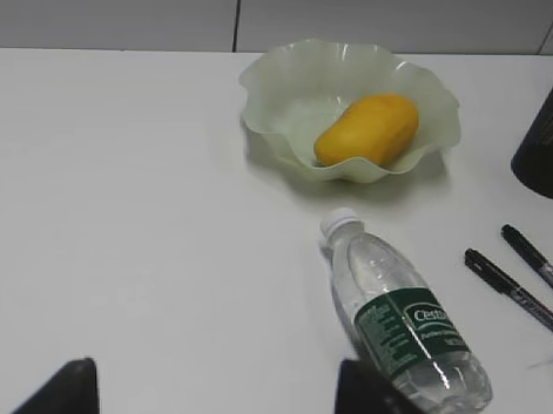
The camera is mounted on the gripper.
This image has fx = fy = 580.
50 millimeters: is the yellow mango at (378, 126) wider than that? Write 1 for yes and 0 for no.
1

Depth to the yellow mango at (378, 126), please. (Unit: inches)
~20.5 inches

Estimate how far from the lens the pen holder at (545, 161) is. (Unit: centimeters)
~53.3 centimeters

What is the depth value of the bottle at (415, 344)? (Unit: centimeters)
~36.3 centimeters

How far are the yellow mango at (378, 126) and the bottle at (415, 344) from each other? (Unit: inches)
~9.2 inches

